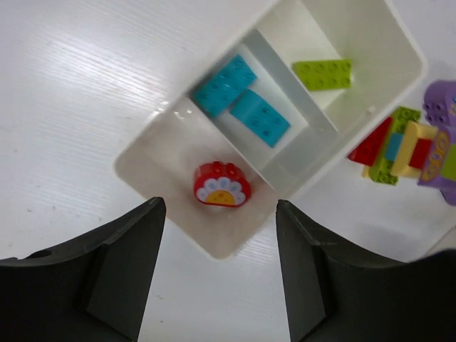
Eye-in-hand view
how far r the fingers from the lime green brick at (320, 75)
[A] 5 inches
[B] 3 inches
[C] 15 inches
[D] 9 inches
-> D
